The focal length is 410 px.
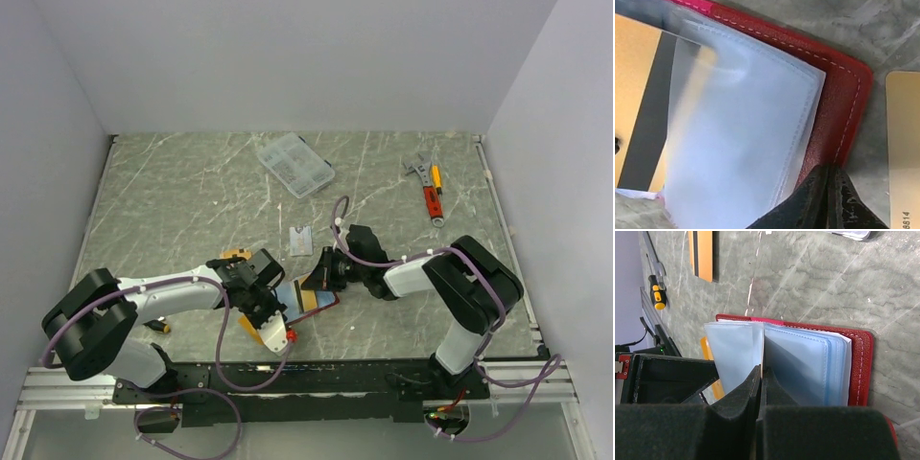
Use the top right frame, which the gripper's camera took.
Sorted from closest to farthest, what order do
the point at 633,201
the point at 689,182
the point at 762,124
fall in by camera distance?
the point at 762,124, the point at 689,182, the point at 633,201

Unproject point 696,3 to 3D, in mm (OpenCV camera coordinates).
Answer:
(-23, -37, 144)

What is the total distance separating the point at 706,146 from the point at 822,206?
0.070m

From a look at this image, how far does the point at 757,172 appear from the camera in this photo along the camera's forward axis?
0.526 ft

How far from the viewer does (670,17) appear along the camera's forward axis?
0.490 feet

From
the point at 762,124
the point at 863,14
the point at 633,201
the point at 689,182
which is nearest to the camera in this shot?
the point at 863,14

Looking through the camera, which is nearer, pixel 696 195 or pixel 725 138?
pixel 725 138

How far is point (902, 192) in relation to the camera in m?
0.143

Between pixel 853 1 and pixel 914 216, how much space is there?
0.082 m

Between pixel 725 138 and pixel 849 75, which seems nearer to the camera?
pixel 849 75

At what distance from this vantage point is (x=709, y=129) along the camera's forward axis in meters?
0.163

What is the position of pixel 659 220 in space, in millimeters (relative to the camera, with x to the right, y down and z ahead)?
(-54, 54, 221)

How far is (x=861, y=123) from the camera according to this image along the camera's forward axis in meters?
0.138

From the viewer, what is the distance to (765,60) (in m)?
0.139

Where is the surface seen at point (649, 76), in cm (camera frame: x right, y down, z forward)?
(-4.0, -1.3, 15.6)

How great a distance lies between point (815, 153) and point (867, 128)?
0.022m

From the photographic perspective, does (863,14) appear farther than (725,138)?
No

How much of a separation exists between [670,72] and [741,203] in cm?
5.8

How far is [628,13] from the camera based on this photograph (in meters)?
0.155

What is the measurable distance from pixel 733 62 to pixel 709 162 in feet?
0.150

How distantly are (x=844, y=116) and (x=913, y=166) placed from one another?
3.0 cm

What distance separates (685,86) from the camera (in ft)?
0.518

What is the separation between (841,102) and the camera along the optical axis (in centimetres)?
13.5
